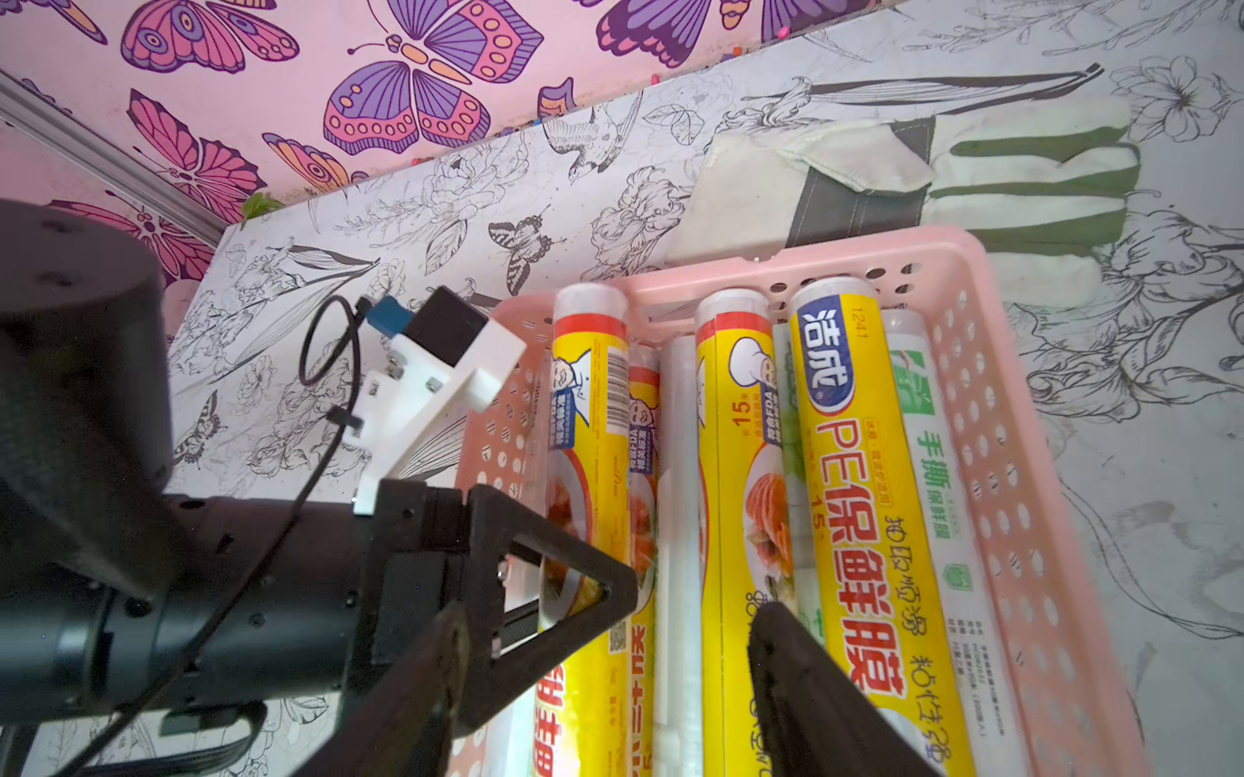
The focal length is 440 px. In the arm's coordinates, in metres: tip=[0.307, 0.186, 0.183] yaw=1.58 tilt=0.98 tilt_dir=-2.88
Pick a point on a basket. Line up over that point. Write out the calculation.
Basket: at (998, 417)
Where the gripper would land: (698, 625)
Gap right in the image: about 0.126 m
Gap up in the image: about 0.069 m
Image right, in the arm's axes = (cos(yaw), sin(yaw)) = (cos(1.58), sin(1.58)) = (-0.009, 1.000)
Image up, in the arm's axes = (-sin(yaw), cos(yaw)) = (-1.000, -0.009)
Move = gap right * image right + gap up * image up = 0.126 * (-0.009, 1.000) + 0.069 * (-1.000, -0.009) = (-0.070, 0.125) m
New position = tip + move = (0.307, 0.186) + (-0.070, 0.125) = (0.237, 0.311) m
Distance to move = sqrt((-0.070)^2 + 0.125^2) = 0.143 m
Lined up before moving (within 0.02 m)? 0.143 >= 0.02, so no
